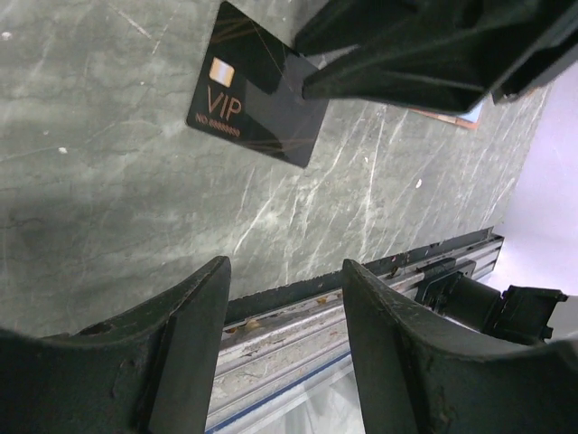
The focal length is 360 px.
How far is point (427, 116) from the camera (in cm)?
30.4
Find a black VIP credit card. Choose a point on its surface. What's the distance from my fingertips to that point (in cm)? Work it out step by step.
Where the fingertips would meet: at (291, 264), depth ≈ 14.9 cm
Black VIP credit card: at (247, 103), depth ≈ 16.9 cm
Forward = object depth - fingertip depth = 16.9 - 14.9 = 2.0 cm
Right of the fingertips ≈ -2.1 cm
Down from the fingertips ≈ -7.4 cm
Distance = sqrt(forward^2 + right^2 + down^2) = sqrt(2.0^2 + (-2.1)^2 + (-7.4)^2) = 7.9 cm
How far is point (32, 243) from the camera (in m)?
0.12
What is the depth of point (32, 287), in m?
0.13
